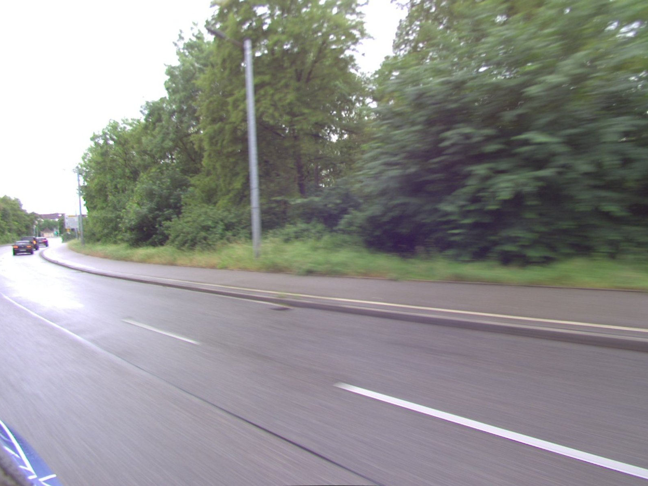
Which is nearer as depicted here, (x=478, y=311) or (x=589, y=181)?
(x=478, y=311)

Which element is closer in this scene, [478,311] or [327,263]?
[478,311]

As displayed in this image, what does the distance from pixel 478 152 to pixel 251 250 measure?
1018 centimetres

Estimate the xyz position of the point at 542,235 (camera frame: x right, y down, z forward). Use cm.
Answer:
(539, -19, 980)

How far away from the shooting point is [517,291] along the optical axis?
8254 mm

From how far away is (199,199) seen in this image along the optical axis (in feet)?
85.6

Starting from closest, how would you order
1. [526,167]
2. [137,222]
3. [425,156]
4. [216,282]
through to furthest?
[526,167], [425,156], [216,282], [137,222]

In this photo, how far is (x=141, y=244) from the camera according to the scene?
95.2 feet

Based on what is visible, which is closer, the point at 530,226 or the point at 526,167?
the point at 530,226

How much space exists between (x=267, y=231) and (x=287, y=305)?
12.9 m

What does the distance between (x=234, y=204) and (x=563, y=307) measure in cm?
2112

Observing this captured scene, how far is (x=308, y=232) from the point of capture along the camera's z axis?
61.1ft

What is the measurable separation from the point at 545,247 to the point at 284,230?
1397 cm

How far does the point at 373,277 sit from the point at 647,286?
6.29m

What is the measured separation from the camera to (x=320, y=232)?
1816 centimetres

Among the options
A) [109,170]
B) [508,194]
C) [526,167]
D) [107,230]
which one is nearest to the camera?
[508,194]

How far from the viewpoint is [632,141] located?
9931 mm

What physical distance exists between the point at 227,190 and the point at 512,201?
63.2 ft

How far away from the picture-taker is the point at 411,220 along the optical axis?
1466 cm

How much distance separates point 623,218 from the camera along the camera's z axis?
933 cm

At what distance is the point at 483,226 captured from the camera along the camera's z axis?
11.4 meters

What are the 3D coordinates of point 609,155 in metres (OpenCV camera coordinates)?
(5.86, -1.74, 8.12)

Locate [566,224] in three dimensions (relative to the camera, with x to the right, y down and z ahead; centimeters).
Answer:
(565, -42, 925)
